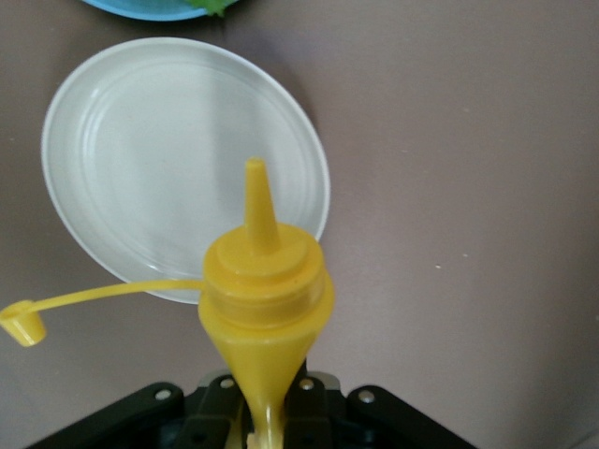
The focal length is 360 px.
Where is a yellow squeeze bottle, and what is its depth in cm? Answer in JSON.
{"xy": [265, 309], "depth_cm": 10.5}
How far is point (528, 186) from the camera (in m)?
0.28
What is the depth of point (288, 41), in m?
0.24
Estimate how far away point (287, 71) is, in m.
0.24
